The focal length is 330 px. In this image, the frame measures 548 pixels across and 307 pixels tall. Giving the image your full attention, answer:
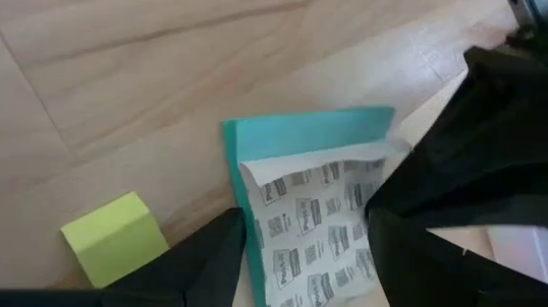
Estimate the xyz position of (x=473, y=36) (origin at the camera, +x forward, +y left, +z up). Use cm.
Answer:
(23.5, -14.1, 8.3)

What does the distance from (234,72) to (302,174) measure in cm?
4.3

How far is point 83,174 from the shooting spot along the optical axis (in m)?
0.08

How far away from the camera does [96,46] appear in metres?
0.09

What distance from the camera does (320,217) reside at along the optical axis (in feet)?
0.41

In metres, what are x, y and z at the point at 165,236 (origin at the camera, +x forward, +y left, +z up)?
(0.091, 0.030, -0.023)

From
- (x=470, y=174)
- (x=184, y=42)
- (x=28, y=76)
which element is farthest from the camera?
(x=470, y=174)

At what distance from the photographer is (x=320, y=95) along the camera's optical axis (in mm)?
134

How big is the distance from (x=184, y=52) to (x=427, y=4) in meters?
0.16

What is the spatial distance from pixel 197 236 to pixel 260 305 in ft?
0.13

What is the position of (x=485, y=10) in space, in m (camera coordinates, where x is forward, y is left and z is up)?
(0.256, -0.163, 0.110)

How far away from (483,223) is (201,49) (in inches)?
4.97

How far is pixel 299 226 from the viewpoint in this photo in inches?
4.71

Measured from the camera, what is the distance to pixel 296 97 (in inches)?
4.95

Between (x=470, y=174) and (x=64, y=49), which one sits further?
(x=470, y=174)

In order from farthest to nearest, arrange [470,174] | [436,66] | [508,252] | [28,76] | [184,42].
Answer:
[508,252], [436,66], [470,174], [184,42], [28,76]

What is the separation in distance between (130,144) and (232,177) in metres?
0.03

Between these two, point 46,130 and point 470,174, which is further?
point 470,174

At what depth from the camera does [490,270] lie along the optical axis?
2.52 inches

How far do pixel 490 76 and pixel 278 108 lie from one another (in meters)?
0.07

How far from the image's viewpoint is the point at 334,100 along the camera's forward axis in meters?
0.14

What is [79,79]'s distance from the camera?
82mm

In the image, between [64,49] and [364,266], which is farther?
[364,266]
